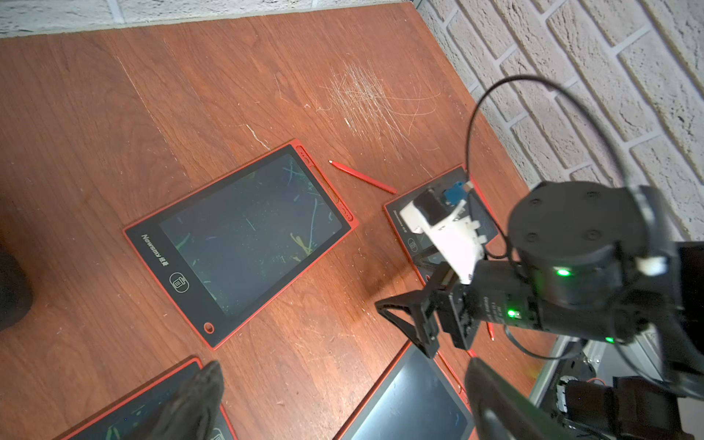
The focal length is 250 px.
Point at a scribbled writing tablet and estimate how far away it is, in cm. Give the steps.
Pixel: (243, 235)
Opposite edges: (210, 184), (284, 289)
Size in pixels = √((284 - 210)² + (289 - 184)²) = 128 px
Physical size ≈ 14.2 cm
Depth = focal length · physical size / size in pixels = 250 · 14.2 / 128 = 27.7 cm
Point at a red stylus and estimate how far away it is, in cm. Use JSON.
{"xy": [362, 176], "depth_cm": 36.8}
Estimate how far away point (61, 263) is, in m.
0.22
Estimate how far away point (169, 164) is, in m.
0.27
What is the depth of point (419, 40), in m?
0.52
